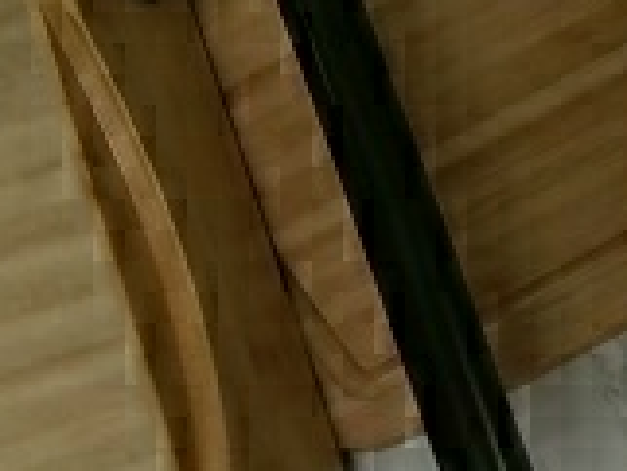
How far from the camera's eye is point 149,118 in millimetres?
319

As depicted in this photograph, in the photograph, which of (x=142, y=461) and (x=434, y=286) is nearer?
(x=434, y=286)

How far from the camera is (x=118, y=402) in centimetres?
37.5

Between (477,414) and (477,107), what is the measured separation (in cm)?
12.5

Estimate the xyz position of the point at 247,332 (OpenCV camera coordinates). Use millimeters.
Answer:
(-17, 26, 323)

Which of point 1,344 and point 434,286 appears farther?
point 1,344

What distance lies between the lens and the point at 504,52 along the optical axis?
37.6 centimetres

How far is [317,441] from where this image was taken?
34.1 centimetres

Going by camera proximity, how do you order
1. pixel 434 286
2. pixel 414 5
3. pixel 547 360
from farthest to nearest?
pixel 414 5
pixel 547 360
pixel 434 286

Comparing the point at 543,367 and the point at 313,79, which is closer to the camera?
the point at 313,79

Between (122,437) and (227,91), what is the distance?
0.113m

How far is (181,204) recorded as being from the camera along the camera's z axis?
12.39 inches

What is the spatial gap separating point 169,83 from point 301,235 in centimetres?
6.5

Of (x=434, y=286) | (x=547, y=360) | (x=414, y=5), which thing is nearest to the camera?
(x=434, y=286)

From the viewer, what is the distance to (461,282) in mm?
296

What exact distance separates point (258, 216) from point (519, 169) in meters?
0.081

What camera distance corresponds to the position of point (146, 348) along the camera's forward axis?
28.5 centimetres

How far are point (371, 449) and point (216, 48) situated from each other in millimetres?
139

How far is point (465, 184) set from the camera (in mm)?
371

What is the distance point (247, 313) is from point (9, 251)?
0.102 meters

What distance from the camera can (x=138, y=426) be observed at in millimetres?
372

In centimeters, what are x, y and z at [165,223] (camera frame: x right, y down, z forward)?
(-3.5, -0.3, 30.3)

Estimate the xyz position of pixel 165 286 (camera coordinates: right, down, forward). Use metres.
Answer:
(-0.035, 0.012, 0.299)
